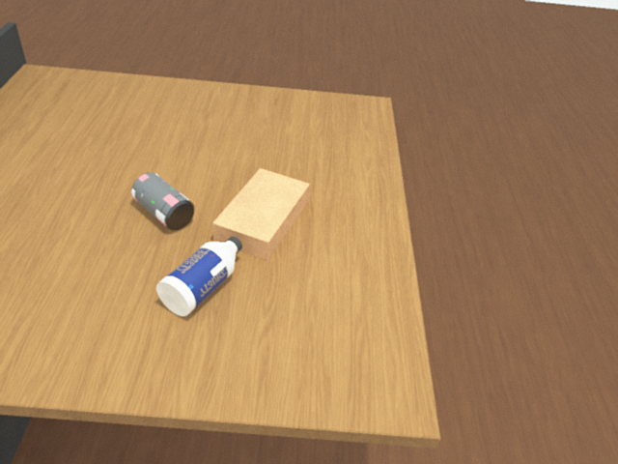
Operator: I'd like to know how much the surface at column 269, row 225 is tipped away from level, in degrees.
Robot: 0 degrees
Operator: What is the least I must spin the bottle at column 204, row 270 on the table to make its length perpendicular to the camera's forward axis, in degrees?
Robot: 58 degrees
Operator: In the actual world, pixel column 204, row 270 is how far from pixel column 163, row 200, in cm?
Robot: 20.2 centimetres
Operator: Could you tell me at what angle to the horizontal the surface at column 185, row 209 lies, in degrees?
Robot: 89 degrees
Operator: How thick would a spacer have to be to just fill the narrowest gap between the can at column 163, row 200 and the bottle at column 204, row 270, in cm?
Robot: 10.1 centimetres
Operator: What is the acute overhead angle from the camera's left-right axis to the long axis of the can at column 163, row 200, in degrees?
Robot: 45 degrees
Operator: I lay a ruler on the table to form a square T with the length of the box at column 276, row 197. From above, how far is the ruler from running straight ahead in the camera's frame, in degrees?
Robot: 68 degrees
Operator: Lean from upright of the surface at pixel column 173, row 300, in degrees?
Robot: 0 degrees
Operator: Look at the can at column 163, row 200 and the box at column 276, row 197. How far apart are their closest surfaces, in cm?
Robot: 5.7 centimetres
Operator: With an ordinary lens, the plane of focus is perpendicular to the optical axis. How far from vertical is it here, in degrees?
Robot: 41 degrees
